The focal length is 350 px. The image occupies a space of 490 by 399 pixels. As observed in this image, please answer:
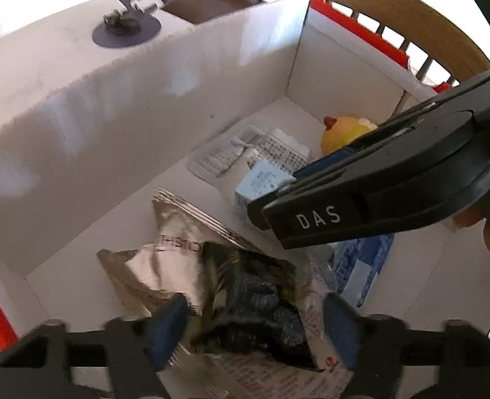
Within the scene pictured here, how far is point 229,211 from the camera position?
0.24m

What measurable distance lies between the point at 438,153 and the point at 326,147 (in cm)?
18.5

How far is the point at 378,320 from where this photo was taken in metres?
0.09

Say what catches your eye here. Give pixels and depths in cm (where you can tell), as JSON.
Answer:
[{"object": "silver bag", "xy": [146, 260], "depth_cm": 17.9}, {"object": "black snack packet", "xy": [255, 303]}]

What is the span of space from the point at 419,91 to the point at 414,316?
148 millimetres

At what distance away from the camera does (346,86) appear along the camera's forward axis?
25.7 cm

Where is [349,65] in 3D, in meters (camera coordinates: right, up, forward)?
(0.076, 0.099, 0.242)

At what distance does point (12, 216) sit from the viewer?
0.530 ft

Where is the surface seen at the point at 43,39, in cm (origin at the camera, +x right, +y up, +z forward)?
(-23.9, 19.1, 34.0)

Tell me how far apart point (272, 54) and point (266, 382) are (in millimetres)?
219

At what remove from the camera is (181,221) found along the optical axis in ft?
0.65

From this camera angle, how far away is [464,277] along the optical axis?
17.3cm

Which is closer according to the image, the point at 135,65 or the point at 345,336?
the point at 345,336

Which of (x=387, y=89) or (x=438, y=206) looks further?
(x=387, y=89)

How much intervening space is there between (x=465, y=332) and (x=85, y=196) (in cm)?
20.5

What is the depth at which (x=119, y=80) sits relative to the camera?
6.65 inches

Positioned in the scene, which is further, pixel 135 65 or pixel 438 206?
pixel 135 65

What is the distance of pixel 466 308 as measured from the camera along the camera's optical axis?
0.14 metres
